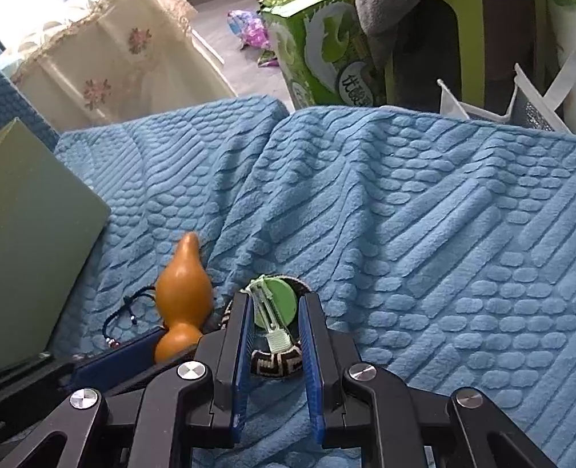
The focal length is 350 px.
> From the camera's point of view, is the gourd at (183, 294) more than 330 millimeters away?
no
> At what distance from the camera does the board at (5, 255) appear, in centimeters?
Its depth is about 17.2 centimeters.
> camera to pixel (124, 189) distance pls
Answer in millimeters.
Looks like 275 millimeters.
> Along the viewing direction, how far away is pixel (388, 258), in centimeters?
Maybe 16.8 centimeters.
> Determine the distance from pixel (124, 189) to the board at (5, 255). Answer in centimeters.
About 12.4 centimeters apart.
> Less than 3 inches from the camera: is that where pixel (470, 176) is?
no
